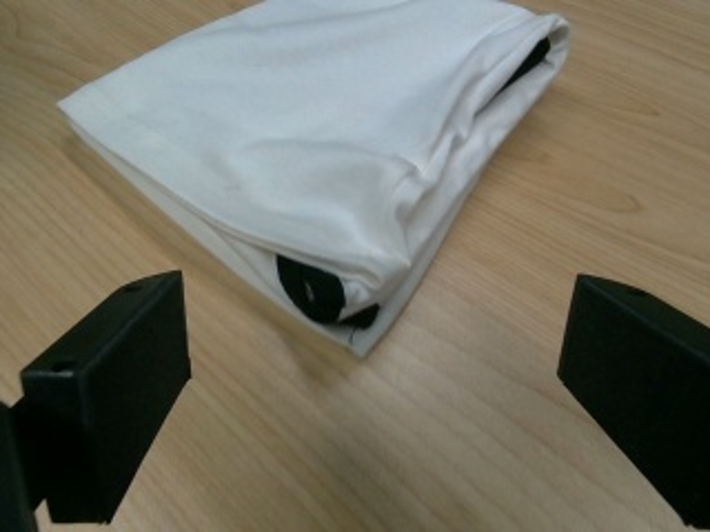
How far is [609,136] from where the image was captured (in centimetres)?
22.6

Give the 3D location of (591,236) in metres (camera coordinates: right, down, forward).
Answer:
(0.092, -0.012, 0.193)

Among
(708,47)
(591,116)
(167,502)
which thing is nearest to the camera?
(167,502)

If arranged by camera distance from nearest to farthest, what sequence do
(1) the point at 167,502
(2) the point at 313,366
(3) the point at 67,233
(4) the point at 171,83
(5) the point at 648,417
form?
1. (5) the point at 648,417
2. (1) the point at 167,502
3. (2) the point at 313,366
4. (3) the point at 67,233
5. (4) the point at 171,83

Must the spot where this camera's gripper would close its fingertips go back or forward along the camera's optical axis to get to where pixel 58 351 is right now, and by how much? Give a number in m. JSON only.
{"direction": "back", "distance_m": 0.047}

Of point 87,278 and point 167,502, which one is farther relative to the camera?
point 87,278

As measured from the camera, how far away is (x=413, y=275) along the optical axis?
17.5 cm

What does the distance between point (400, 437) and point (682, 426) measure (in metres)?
0.086

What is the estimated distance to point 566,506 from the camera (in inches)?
5.43

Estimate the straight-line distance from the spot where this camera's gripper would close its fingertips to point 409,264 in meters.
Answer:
0.053

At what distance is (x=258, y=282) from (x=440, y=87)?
10.8cm

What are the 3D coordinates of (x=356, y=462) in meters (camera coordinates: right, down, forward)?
(0.000, 0.058, 0.143)

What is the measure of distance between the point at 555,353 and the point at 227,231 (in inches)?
4.65

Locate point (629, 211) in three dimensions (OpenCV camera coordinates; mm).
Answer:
(111, -22, 201)

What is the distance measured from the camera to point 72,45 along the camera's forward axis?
10.59 inches

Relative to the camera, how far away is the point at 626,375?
0.083 metres

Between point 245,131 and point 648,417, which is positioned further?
point 245,131

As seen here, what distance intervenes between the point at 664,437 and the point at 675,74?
0.807 ft

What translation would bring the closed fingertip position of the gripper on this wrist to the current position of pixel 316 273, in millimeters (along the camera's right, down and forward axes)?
(-15, -6, 36)

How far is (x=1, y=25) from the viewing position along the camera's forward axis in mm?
281

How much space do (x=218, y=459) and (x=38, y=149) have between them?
17.5 centimetres

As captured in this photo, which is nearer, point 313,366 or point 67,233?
point 313,366

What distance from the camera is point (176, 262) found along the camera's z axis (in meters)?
0.182

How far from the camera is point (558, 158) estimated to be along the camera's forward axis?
21.8 cm

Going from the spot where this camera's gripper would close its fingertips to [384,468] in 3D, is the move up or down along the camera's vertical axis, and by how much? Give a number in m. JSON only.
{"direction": "down", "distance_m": 0.051}

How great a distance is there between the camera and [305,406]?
5.96 inches
